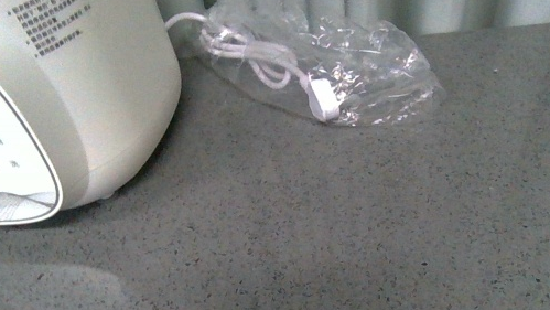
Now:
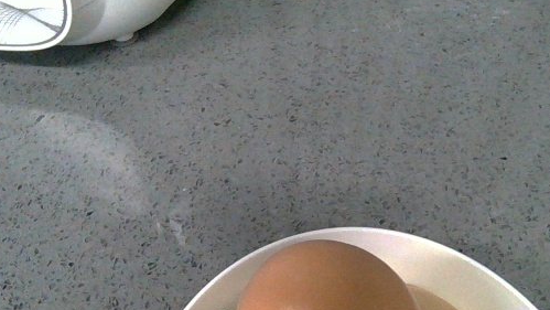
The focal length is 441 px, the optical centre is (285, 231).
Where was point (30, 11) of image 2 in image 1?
[29, 196]
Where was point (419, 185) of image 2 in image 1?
[357, 298]
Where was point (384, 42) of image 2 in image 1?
[320, 172]
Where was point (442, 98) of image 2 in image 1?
[371, 217]
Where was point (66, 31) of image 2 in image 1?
[59, 206]
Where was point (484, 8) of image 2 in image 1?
[399, 131]
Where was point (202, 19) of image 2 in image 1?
[170, 170]
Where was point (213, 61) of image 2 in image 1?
[181, 207]
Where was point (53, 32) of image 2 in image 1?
[48, 208]
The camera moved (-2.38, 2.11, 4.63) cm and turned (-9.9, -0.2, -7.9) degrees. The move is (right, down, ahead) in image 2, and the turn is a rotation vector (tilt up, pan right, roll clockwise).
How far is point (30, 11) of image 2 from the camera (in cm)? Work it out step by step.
In image 1: (29, 196)
Lens distortion: small
Corrected for the turn = (29, 196) rotated by (9.9, 0.2, 7.9) degrees = (35, 81)
Disparity in y = 81 - 11 = 70 px
Pixels from centre = 81 - 231 = -150 px
Depth = (focal length * move down - pixels from centre * move ahead) / disparity = (441 * 2.11 - (-150) * 4.63) / 70 = (930.51 - (-694.5)) / 70 = 1625.01 / 70 = 23.2 cm
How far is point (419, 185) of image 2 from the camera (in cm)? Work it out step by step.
In image 1: (357, 298)
Lens distortion: small
Corrected for the turn = (357, 298) rotated by (9.9, 0.2, 7.9) degrees = (353, 231)
Disparity in x = 353 - 419 = -66 px
Pixels from centre = 353 - 285 = 68 px
Depth = (focal length * move right - pixels from centre * move ahead) / disparity = (441 * (-2.38) - 68 * 4.63) / (-66) = (-1049.58 - 314.84) / (-66) = -1364.42 / (-66) = 20.7 cm
